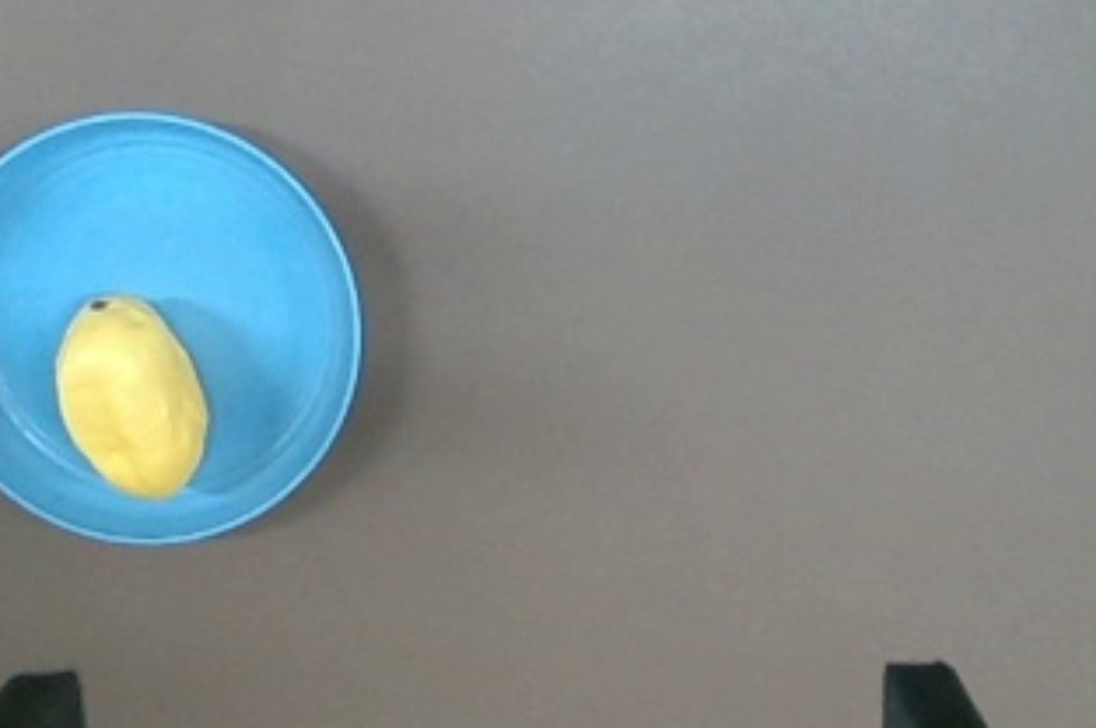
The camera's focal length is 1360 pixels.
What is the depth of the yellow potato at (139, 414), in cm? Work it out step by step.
True size ≈ 8.9 cm
Edge pixels: (85, 304), (177, 489)
Apparent size = sqrt((177 - 85)^2 + (489 - 304)^2) = 207 px
Depth = focal length * true size / apparent size = 1360 * 8.9 / 207 = 58.5 cm
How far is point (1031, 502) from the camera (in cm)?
64.5
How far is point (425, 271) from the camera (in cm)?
62.8
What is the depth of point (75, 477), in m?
0.625
